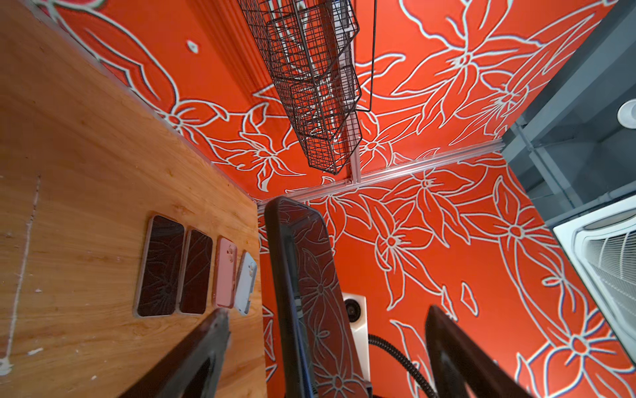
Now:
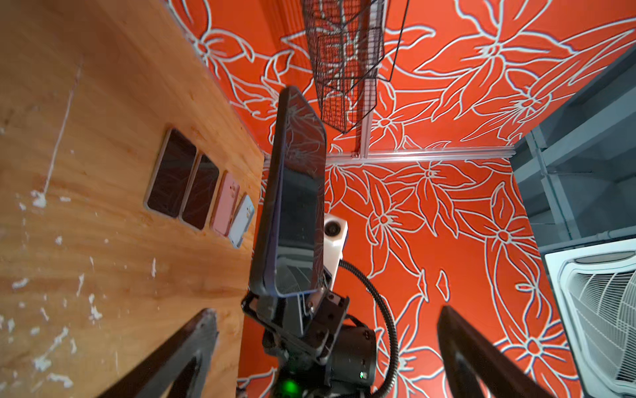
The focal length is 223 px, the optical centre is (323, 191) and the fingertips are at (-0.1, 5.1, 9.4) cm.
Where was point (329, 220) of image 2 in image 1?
[346, 299]
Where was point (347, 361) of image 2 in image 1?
out of view
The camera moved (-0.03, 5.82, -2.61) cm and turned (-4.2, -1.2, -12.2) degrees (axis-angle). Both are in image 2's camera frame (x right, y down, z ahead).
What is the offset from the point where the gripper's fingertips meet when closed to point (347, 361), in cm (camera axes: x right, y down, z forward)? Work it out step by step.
Match in image 1: out of view, so can't triangulate
Depth by eye ≈ 25.0 cm
Right of the camera ≈ 2.7 cm
Down from the camera ≈ 17.8 cm
Offset = (right, down, depth) - fingertips = (2.7, 17.8, 25.0) - (-0.1, 5.1, 9.4) = (2.8, 12.7, 15.6) cm
Is that point where the fingertips would close? no
